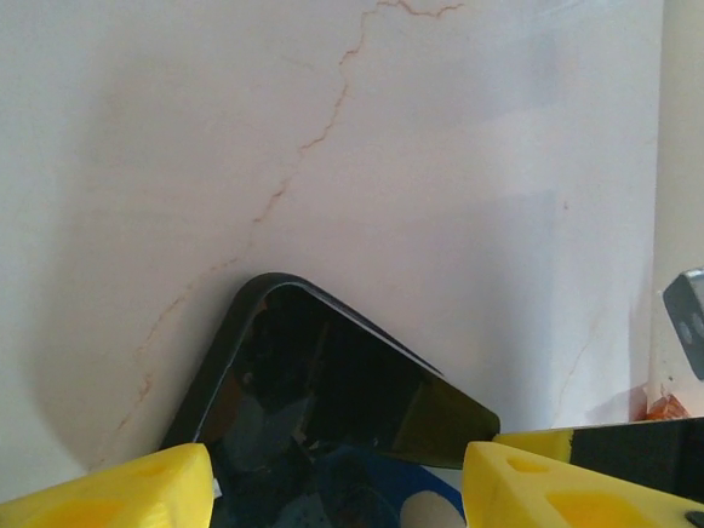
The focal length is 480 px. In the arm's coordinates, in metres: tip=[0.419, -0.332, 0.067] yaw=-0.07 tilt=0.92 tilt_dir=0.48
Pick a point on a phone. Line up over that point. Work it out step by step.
Phone: pixel (319, 417)
Going straight down, the gripper lands at: (232, 431)
Gap right in the picture ~ 0.023 m
Gap up in the picture ~ 0.000 m
Picture right, in the arm's axes = (cos(yaw), sin(yaw)) = (cos(-0.07), sin(-0.07)) = (0.998, -0.070)
Picture up, in the arm's axes = (-sin(yaw), cos(yaw)) = (0.070, 0.998)
Move = gap right * picture right + gap up * picture up = 0.023 * (0.998, -0.070) + 0.000 * (0.070, 0.998) = (0.023, -0.002) m
Target = tip + move = (0.419, -0.332) + (0.023, -0.002) = (0.442, -0.334) m
Distance to move = sqrt(0.023**2 + (-0.002)**2) = 0.023 m
Lined up before the move (within 0.02 m)? 0.023 >= 0.02, so no
